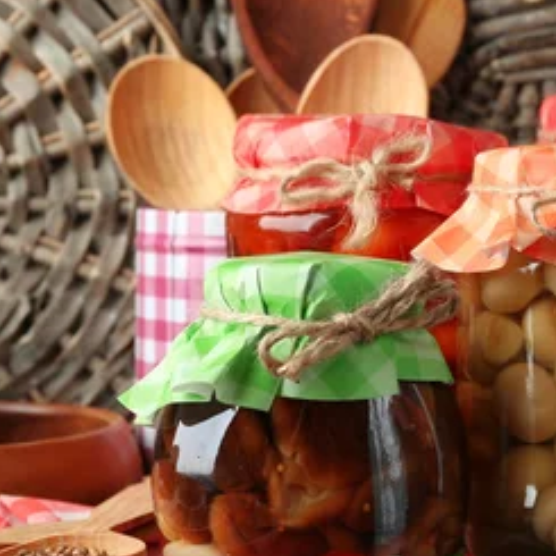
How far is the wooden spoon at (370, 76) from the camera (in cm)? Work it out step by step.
Edges: (299, 98), (429, 101)
True span across the view ≈ 8.3 cm
Span in pixels = √((429 − 299)² + (101 − 98)²) = 130 px
Focal length ≈ 1540 px
Depth = focal length × true span ÷ span in pixels = 1540 × 8.3 ÷ 130 = 98.3 cm
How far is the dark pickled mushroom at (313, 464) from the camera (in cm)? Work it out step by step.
Edges: (307, 401), (307, 528)
True span across the view ≈ 5.5 cm
Span in pixels = 528 − 401 = 127 px
Depth = focal length × true span ÷ span in pixels = 1540 × 5.5 ÷ 127 = 66.7 cm
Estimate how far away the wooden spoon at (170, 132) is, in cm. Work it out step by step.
Edges: (172, 55), (172, 210)
True span across the view ≈ 10.4 cm
Span in pixels = 210 − 55 = 155 px
Depth = focal length × true span ÷ span in pixels = 1540 × 10.4 ÷ 155 = 103.3 cm
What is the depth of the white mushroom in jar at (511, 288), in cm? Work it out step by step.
Edges: (479, 284), (543, 284)
True span across the view ≈ 3.0 cm
Span in pixels = 543 − 479 = 64 px
Depth = focal length × true span ÷ span in pixels = 1540 × 3.0 ÷ 64 = 72.2 cm
